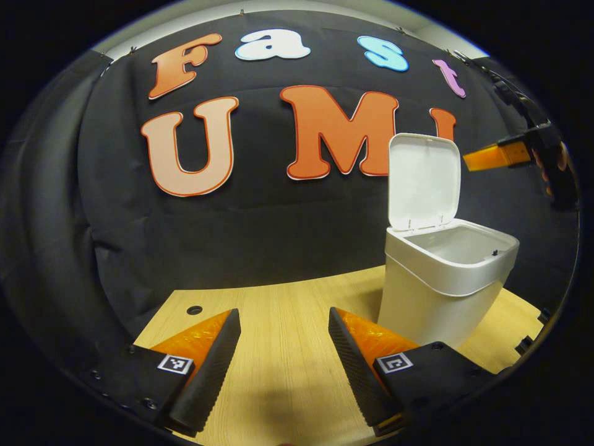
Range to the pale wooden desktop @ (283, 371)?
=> 0.284 m
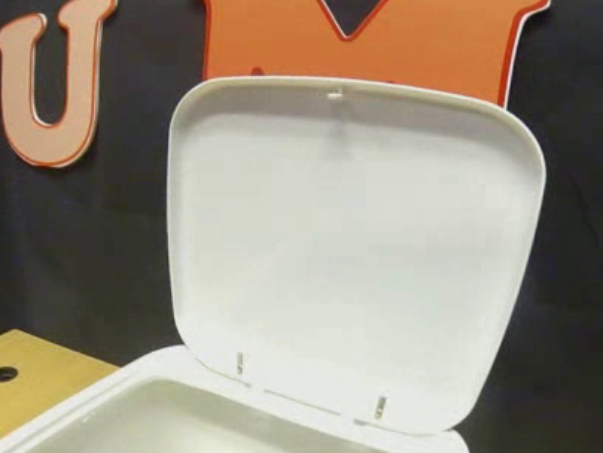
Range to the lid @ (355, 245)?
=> 0.232 m
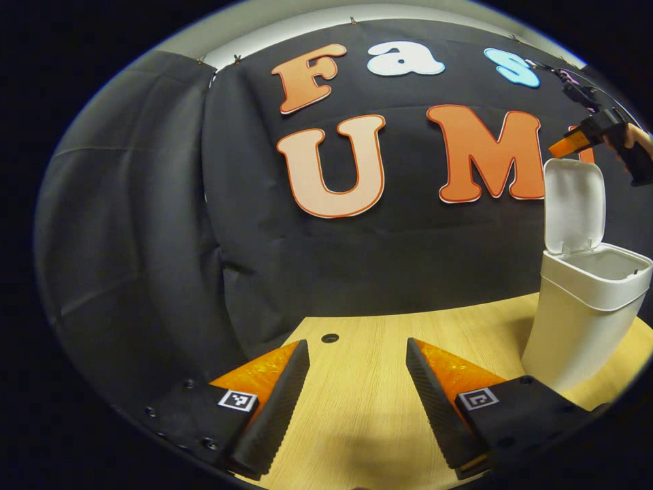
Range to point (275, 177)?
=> 0.636 m
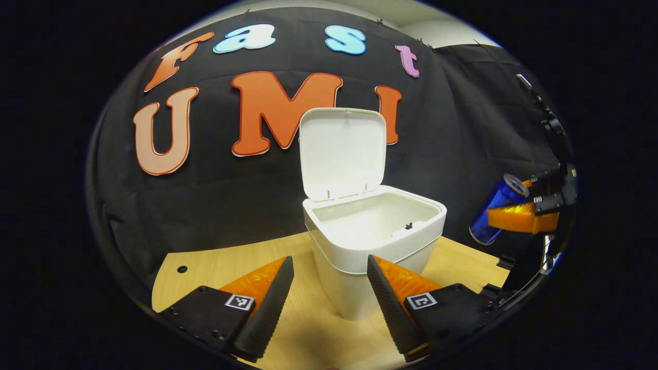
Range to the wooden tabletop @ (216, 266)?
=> 0.412 m
